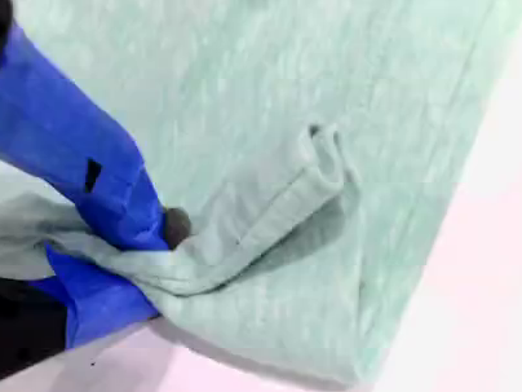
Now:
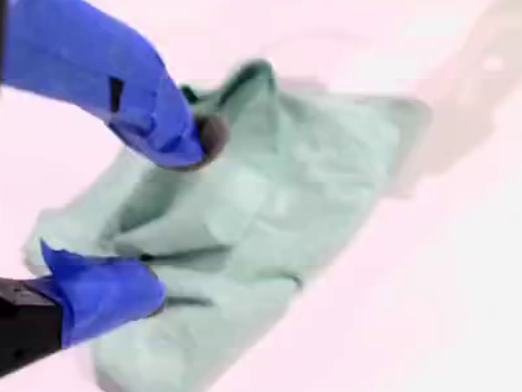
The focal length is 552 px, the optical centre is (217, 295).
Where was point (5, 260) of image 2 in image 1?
out of view
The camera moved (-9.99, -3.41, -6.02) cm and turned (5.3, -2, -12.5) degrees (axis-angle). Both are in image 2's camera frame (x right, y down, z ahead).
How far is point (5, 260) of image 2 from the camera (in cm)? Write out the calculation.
In image 1: out of view, so can't triangulate
Depth by eye ≈ 29.2 cm
